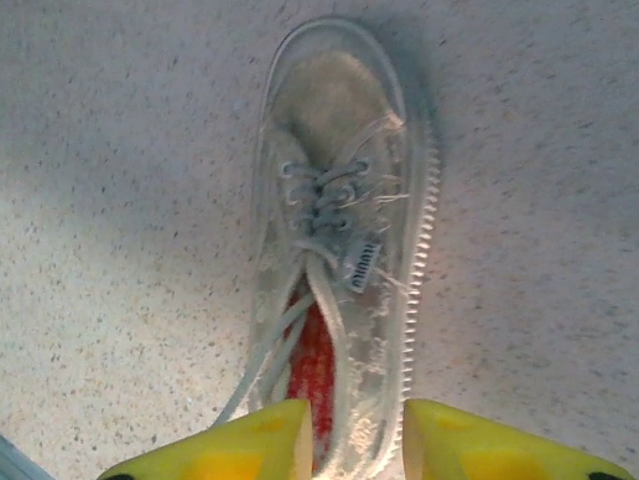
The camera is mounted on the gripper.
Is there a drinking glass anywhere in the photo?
No, there isn't.

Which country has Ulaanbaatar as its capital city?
Ulaanbaatar is the capital of Mongolia.

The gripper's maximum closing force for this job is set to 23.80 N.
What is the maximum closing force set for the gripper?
The maximum closing force is set to 23.80 N.

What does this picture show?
A pale lace-up sneaker with a red insole lies on a speckled floor, with the yellow tips of a gripper at the bottom edge.

How far is the sneaker near <337, 272> laterally from where the fingertips are? Measure in mm.
7 left

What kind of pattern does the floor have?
Small speckles

